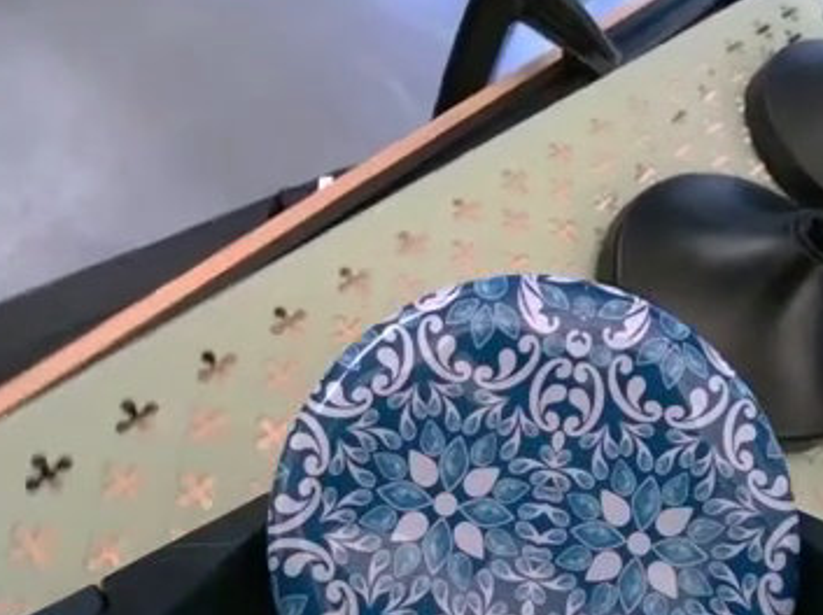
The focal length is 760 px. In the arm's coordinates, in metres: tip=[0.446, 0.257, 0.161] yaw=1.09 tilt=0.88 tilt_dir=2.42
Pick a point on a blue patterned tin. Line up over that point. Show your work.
Blue patterned tin: pixel (535, 536)
Going straight down, the gripper lands at: (512, 528)
Offset right in the picture: about -0.006 m (as if seen from straight overhead; perspective puts the point's pixel right of the landing spot)
Offset up in the picture: about -0.009 m
Picture right, in the arm's axes = (cos(yaw), sin(yaw)) = (cos(1.09), sin(1.09)) = (0.462, 0.887)
Picture up, in the arm's axes = (-sin(yaw), cos(yaw)) = (-0.887, 0.462)
Move = offset right * picture right + offset up * picture up = -0.006 * (0.462, 0.887) + (-0.009) * (-0.887, 0.462) = (0.005, -0.009) m
New position = tip + move = (0.446, 0.257) + (0.005, -0.009) = (0.451, 0.248) m
Distance to move = sqrt(0.005^2 + (-0.009)^2) = 0.010 m
Already lined up (within 0.02 m)? 0.010 < 0.02, so yes
